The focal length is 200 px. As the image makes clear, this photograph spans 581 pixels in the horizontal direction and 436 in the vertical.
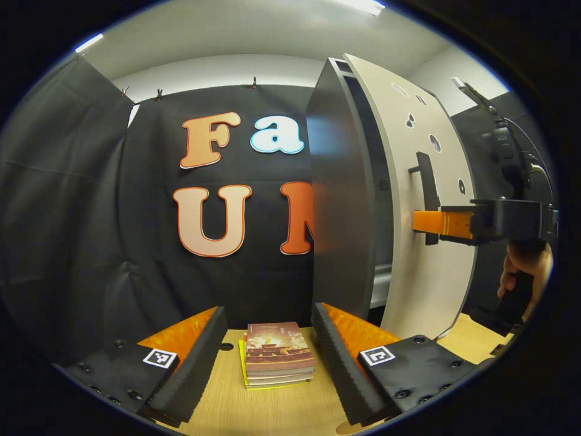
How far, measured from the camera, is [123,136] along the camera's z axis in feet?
1.90

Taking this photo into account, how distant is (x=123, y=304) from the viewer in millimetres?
478

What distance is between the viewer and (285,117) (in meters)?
0.77

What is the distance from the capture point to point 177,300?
2.051 feet

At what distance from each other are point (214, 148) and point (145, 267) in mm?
625

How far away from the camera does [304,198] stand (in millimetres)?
721

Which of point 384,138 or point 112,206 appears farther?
point 112,206

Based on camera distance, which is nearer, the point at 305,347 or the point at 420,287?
the point at 420,287

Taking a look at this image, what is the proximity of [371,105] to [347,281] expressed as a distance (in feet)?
1.30

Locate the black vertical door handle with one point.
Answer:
(424, 175)

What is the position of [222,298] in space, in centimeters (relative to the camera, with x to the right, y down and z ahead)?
(-25.2, 35.3, 64.7)

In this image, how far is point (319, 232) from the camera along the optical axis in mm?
605

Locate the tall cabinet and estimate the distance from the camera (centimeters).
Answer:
[341, 206], 42.8 centimeters

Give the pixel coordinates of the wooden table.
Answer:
[275,412]

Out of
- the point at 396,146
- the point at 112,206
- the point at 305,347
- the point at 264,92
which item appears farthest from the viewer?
the point at 264,92

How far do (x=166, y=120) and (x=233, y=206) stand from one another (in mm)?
598

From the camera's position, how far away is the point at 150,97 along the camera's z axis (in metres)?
0.64

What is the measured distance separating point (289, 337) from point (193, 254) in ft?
1.55

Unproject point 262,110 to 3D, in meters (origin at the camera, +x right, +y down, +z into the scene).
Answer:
(-0.113, -0.562, 0.757)

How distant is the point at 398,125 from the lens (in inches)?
10.51
